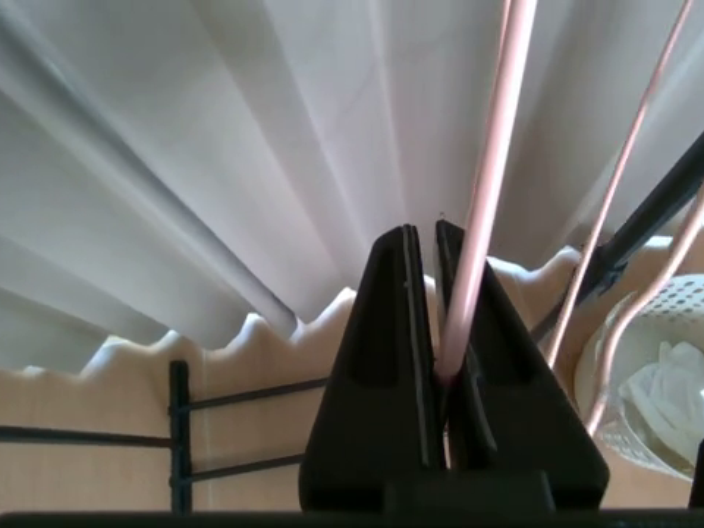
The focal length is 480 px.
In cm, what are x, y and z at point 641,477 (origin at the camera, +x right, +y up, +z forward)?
(62.5, -46.2, 98.2)

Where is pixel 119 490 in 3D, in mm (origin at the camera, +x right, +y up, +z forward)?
(-534, -524, 1139)

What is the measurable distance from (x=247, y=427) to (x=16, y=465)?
22.22 inches

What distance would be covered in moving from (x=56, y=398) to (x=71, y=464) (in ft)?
0.561

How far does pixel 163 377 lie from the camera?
122.4 centimetres

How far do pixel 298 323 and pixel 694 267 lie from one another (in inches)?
39.43

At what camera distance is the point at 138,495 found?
1.128 meters

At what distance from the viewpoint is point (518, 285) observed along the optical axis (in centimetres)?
119.4

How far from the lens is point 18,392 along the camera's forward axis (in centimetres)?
126.8

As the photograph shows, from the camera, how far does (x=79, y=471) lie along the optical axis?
1170 millimetres

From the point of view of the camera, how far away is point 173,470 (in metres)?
1.120

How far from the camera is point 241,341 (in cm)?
123.6

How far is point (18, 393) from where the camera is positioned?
1.266 metres

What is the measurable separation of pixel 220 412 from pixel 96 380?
34.6 cm

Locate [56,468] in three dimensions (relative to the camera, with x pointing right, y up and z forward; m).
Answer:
(-0.698, -0.486, 1.181)

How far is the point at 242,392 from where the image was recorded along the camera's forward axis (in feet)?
3.871

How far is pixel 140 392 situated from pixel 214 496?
1.048 feet
